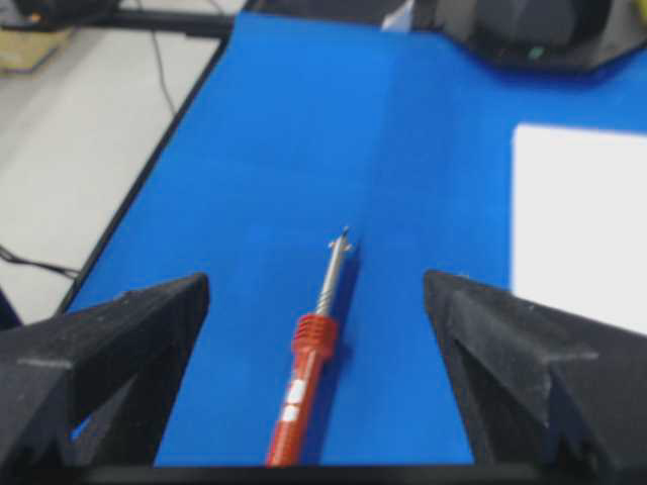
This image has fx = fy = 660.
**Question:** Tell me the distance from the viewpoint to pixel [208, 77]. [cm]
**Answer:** The depth is 63.3 centimetres.

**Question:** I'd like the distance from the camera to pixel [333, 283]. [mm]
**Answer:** Somewhere near 422 millimetres.

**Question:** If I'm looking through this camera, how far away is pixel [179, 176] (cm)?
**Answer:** Somewhere near 53.9 centimetres.

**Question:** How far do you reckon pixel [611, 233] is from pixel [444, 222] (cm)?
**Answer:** 11.6 centimetres

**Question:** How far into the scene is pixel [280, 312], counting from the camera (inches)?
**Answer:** Around 17.0 inches.

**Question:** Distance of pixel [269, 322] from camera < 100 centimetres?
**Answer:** Yes.

